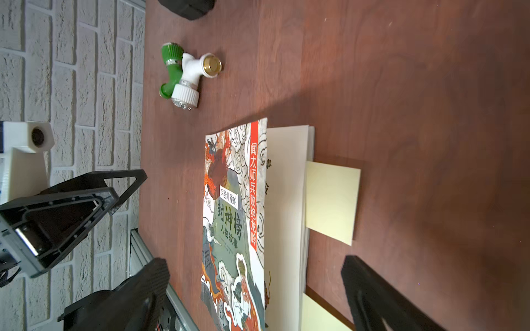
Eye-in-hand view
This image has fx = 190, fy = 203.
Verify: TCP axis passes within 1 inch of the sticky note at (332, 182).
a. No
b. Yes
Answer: a
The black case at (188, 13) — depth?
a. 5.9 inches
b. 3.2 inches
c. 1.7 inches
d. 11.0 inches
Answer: d
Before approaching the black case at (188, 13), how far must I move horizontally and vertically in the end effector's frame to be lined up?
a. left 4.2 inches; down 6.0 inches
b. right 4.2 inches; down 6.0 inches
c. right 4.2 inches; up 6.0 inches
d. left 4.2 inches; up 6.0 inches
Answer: d
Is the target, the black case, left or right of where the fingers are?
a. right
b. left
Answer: b
